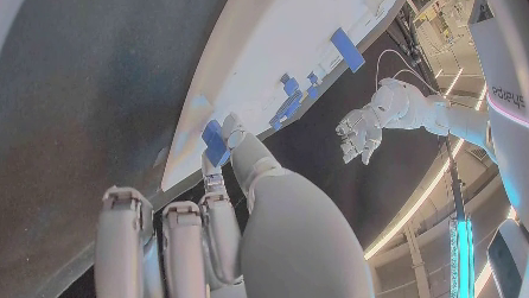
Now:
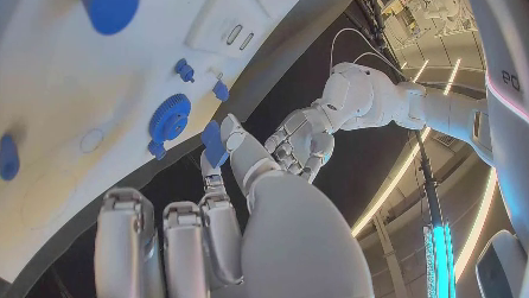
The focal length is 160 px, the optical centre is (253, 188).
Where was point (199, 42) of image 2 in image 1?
[322, 69]
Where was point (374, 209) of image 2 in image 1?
[405, 218]
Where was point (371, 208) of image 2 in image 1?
[402, 217]
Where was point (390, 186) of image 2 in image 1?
[422, 197]
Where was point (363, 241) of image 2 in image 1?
[393, 251]
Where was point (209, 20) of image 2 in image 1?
[330, 60]
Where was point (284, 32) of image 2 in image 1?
hidden
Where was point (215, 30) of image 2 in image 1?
[329, 64]
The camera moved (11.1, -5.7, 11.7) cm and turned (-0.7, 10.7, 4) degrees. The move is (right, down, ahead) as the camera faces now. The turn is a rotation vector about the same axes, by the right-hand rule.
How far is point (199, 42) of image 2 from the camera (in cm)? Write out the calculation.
Match in image 1: (322, 69)
Lens distortion: too large to triangulate
Depth by eye ~ 11.9 cm
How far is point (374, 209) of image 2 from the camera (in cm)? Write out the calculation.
Match in image 1: (405, 218)
Lens distortion: too large to triangulate
Depth by eye ~ 196.7 cm
